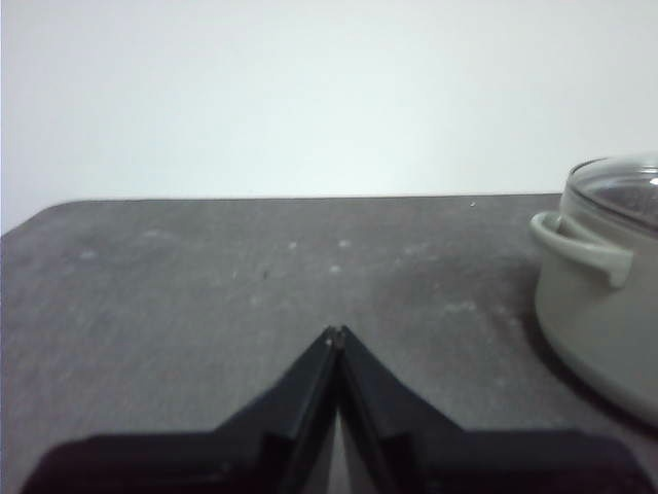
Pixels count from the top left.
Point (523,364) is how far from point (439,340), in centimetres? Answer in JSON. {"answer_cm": 6.8}
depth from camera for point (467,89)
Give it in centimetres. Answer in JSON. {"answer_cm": 70.3}
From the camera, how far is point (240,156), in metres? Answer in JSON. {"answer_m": 0.724}
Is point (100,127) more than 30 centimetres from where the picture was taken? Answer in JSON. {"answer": true}
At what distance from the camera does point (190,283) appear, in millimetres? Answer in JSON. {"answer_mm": 487}
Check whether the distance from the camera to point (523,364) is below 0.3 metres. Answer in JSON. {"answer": false}
